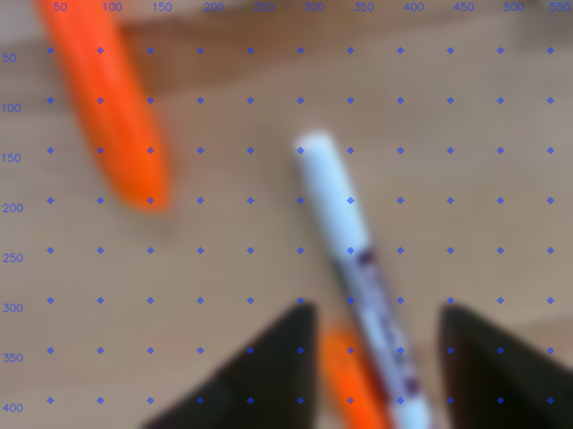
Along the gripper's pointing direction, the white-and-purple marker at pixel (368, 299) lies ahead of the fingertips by 0.031 m.
